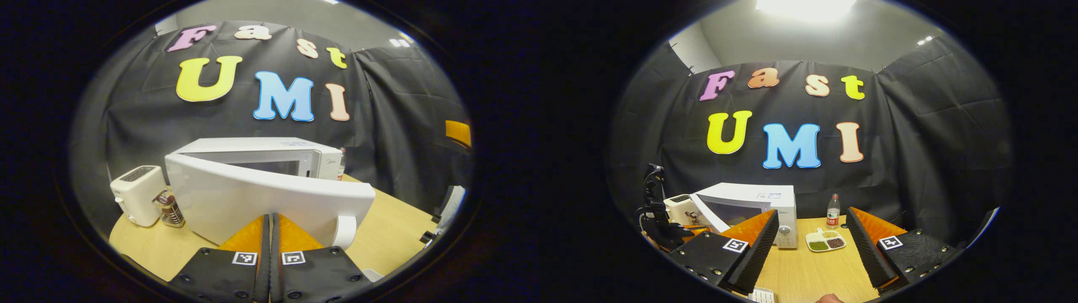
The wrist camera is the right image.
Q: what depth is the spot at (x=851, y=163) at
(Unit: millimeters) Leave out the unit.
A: 805
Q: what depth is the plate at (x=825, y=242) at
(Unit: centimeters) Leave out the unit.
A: 43.6
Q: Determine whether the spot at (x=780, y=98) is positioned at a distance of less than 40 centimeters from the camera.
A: no
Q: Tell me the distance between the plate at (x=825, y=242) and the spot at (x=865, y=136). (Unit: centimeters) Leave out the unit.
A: 74.3
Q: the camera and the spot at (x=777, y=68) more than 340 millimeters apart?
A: yes
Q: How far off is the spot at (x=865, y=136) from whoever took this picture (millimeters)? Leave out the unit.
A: 845
